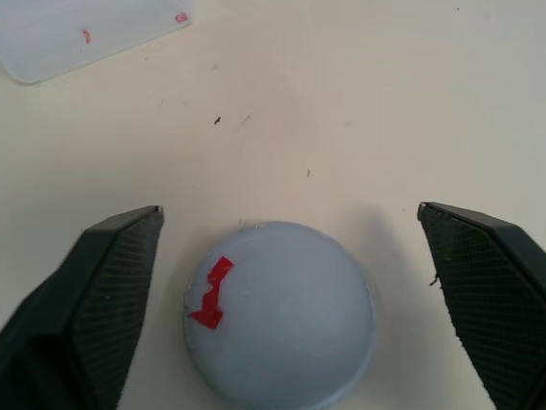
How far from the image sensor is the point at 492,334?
7.3 cm

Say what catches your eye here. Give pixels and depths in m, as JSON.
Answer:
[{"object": "lid", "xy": [283, 327], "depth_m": 0.083}]

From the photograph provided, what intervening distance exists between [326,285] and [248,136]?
0.070 metres

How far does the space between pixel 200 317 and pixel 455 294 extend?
57mm

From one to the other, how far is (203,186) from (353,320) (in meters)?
0.065

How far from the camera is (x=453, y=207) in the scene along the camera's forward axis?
93 millimetres

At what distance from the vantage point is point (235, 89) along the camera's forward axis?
0.496 ft

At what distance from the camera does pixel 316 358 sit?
0.082 metres

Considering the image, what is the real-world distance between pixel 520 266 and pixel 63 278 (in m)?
0.078

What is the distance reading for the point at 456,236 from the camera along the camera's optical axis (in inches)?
3.34

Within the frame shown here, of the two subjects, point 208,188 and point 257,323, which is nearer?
point 257,323

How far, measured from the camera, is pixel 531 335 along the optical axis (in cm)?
6.3

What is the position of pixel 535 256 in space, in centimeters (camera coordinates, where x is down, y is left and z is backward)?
(0.9, -4.6, -6.7)

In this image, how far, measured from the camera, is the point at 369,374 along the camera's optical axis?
92mm

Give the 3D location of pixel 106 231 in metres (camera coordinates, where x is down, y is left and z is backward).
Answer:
(0.005, 0.033, -0.072)

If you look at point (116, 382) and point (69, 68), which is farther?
point (69, 68)

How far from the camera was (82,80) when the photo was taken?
15.0 centimetres
